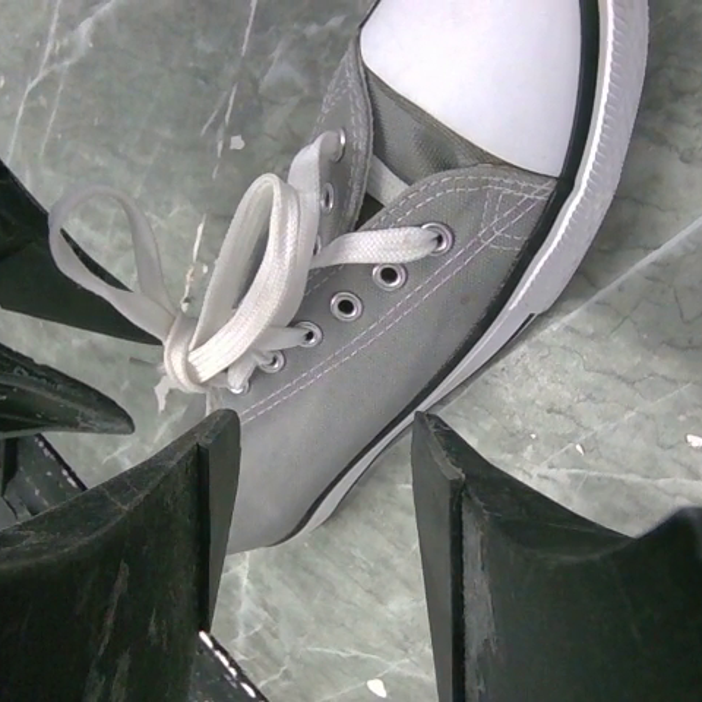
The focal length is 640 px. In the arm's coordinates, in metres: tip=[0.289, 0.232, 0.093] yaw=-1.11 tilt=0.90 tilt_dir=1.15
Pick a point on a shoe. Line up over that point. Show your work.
Shoe: pixel (395, 256)
Going straight down, the gripper lands at: (448, 377)
Error right in the picture ~ -0.005 m
Error up in the picture ~ 0.038 m
Picture right, in the arm's axes = (cos(yaw), sin(yaw)) = (cos(-1.11), sin(-1.11)) = (0.445, -0.896)
Picture up, in the arm's axes = (-sin(yaw), cos(yaw)) = (0.896, 0.445)
Move = error right * picture right + error up * picture up = -0.005 * (0.445, -0.896) + 0.038 * (0.896, 0.445) = (0.032, 0.021) m
Target = tip + move = (0.289, 0.232) + (0.032, 0.021) = (0.321, 0.253) m
Distance to move = sqrt(0.032**2 + 0.021**2) = 0.038 m
Already lined up (within 0.02 m)? 0.038 >= 0.02, so no
